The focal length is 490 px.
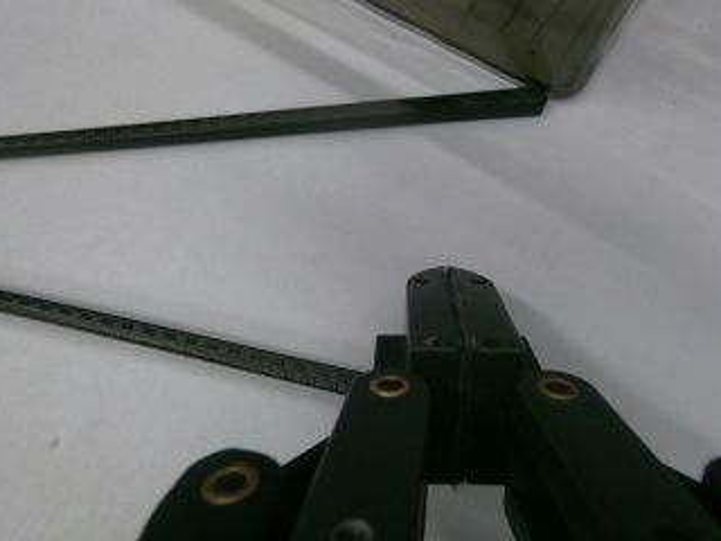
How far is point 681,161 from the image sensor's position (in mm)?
124

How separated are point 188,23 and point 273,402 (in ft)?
0.375

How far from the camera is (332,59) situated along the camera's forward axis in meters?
0.140

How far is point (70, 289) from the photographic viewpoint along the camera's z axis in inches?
4.68

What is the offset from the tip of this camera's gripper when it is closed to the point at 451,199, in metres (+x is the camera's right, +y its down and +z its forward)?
(0.006, -0.024, 0.009)

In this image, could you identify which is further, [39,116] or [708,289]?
[39,116]

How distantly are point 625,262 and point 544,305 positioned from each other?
2.3 cm

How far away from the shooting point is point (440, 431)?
7.4cm

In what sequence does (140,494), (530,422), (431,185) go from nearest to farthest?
1. (530,422)
2. (140,494)
3. (431,185)

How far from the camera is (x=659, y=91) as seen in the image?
5.26 inches

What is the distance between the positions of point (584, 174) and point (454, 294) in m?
0.061

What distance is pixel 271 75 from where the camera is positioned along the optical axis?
139 mm

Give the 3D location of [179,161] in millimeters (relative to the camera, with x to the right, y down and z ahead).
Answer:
(-47, -28, 130)

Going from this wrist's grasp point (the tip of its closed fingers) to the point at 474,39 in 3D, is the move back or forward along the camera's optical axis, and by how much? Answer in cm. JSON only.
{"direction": "forward", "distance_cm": 1.9}

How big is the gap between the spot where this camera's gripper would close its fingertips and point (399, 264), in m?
0.012

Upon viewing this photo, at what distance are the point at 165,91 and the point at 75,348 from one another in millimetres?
72

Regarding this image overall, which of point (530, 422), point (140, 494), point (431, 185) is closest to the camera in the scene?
point (530, 422)

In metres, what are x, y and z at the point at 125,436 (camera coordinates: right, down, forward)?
(-0.049, 0.034, 0.105)

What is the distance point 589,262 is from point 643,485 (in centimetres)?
7.1

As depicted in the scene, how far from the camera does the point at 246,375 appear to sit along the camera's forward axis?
0.356 feet

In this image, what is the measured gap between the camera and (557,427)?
0.197 ft

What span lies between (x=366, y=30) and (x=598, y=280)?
0.317ft

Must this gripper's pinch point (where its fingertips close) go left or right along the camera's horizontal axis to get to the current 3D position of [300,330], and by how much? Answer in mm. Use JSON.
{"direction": "left", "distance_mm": 30}

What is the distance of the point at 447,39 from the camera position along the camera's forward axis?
13.7 centimetres

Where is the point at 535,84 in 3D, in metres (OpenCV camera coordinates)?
(0.048, -0.051, 0.131)

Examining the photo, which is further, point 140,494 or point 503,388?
point 140,494

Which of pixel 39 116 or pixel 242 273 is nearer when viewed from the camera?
pixel 242 273
